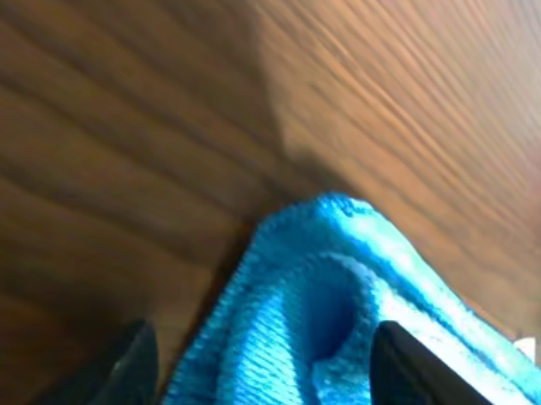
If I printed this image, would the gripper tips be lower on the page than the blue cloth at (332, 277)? Yes.
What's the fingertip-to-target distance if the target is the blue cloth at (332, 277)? 1.2 in.
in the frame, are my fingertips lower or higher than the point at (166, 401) Higher.
